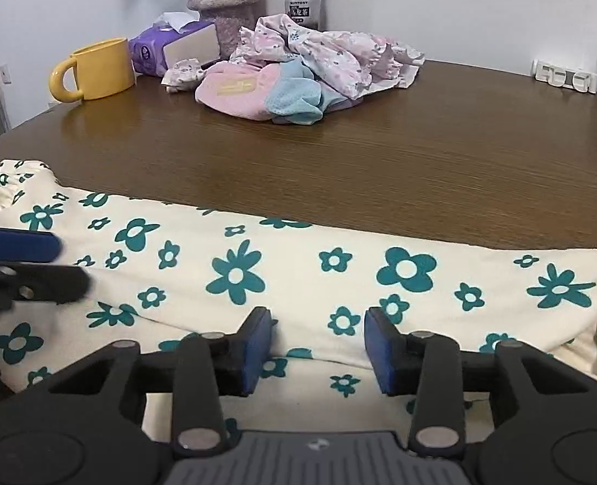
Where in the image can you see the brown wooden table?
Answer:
458,163
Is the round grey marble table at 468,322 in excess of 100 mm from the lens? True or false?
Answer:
I'd need a view that shows the round grey marble table, and this one doesn't.
